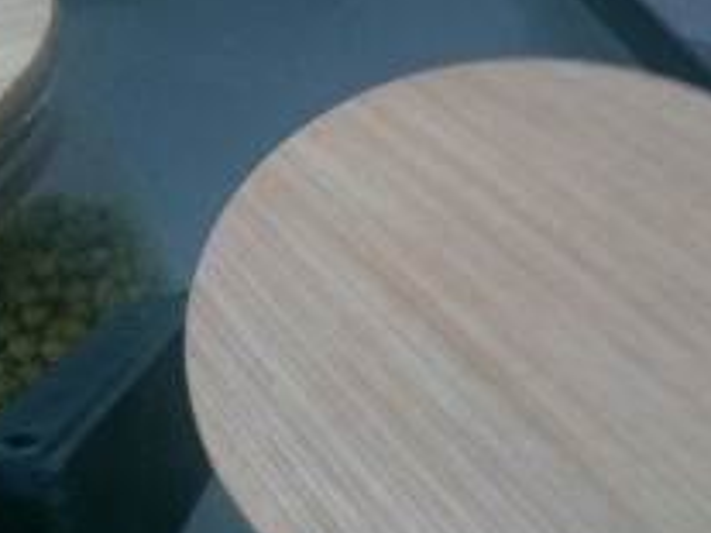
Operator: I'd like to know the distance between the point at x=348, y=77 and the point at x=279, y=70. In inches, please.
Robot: approx 0.8 in
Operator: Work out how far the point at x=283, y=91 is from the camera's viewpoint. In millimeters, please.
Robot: I'd estimate 222 mm.
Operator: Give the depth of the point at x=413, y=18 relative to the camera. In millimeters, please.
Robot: 237 mm from the camera.
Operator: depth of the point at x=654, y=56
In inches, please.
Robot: It's about 8.1 in away.
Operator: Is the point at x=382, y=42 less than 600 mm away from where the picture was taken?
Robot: yes
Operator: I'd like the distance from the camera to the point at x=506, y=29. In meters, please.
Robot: It's about 0.229 m away.
